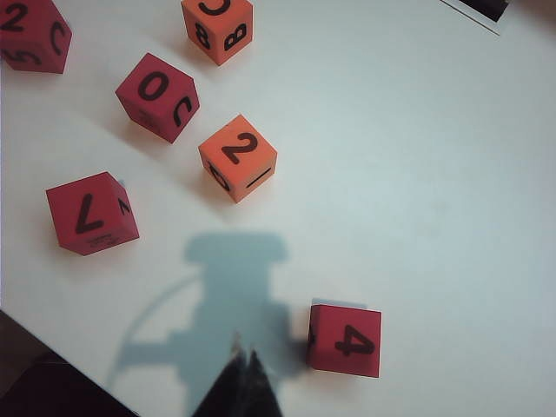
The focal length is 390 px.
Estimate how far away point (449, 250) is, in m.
0.394
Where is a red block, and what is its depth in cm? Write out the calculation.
Location: (91, 213)
Edges: (55, 225), (129, 203)
Apparent span = √((129 − 55)² + (225 − 203)²) = 77 px
Real span ≈ 6.4 cm
Depth = focal length × real span ÷ apparent span = 390 × 6.4 ÷ 77 = 32.4 cm
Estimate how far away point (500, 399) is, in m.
0.360
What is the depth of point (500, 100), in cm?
44.9
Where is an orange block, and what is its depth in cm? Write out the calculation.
Location: (238, 156)
Edges: (216, 132), (261, 183)
Apparent span = √((261 − 216)² + (183 − 132)²) = 68 px
Real span ≈ 6.4 cm
Depth = focal length × real span ÷ apparent span = 390 × 6.4 ÷ 68 = 36.7 cm
